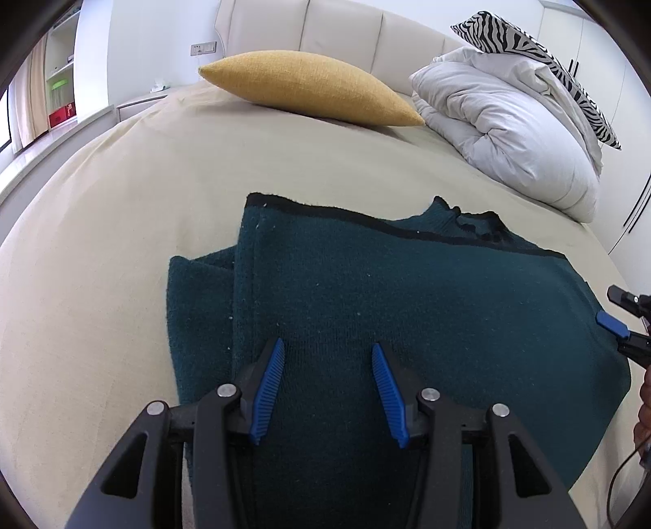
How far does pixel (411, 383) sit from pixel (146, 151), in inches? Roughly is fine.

roughly 14 inches

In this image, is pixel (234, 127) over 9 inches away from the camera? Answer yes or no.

yes

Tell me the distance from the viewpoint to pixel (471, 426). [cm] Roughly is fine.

roughly 6 centimeters

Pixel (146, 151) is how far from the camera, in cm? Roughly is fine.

roughly 23 centimeters

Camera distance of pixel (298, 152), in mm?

roughly 266 millimeters

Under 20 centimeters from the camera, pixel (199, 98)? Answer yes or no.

no

